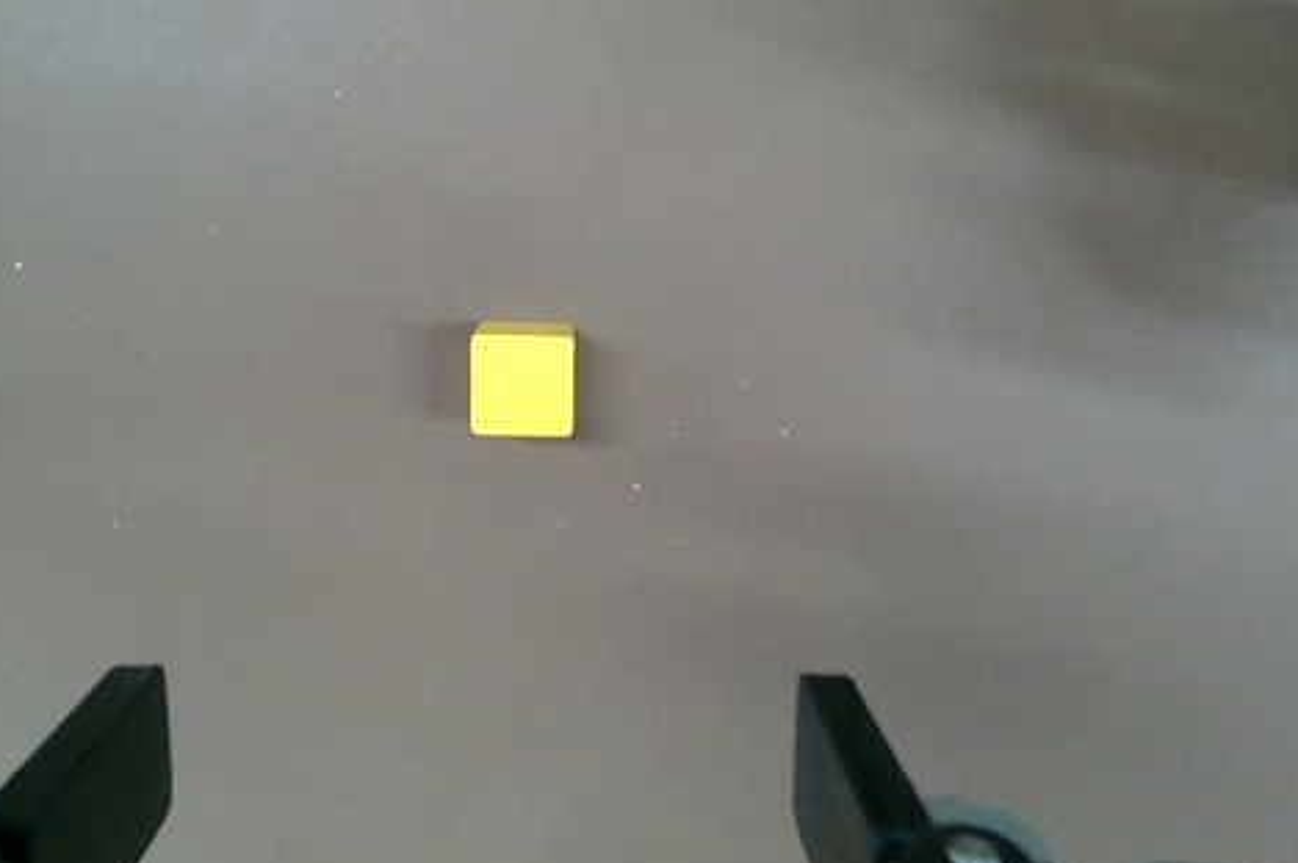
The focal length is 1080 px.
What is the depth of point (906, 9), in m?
0.535
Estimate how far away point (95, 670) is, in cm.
58.2
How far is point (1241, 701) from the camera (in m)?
0.578
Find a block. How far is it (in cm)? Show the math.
Pixel: (521, 360)
Edge pixels: (523, 322), (523, 435)
Apparent size = 435 - 322 = 113 px
Actual size ≈ 5.5 cm
Depth = focal length · actual size / apparent size = 1080 · 5.5 / 113 = 52.6 cm
